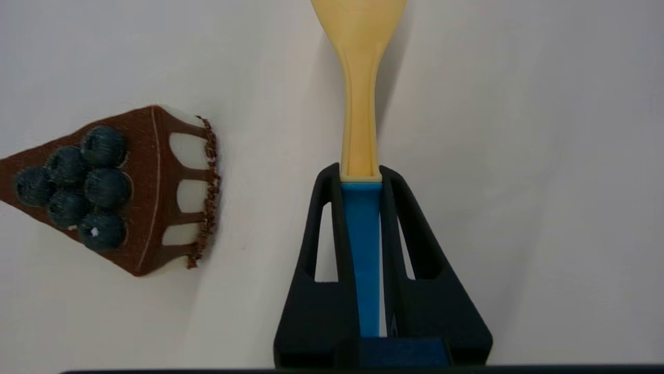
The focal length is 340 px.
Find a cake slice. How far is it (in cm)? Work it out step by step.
Location: (95, 182)
Edge pixels: (100, 120), (124, 269)
Size in the image = sqrt((124 - 100)**2 + (269 - 120)**2) = 151 px
Real size ~ 6.1 cm
Depth = focal length * real size / size in the image = 340 * 6.1 / 151 = 13.7 cm
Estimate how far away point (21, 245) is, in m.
0.184
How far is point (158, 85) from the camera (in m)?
0.179
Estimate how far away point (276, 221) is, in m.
0.175
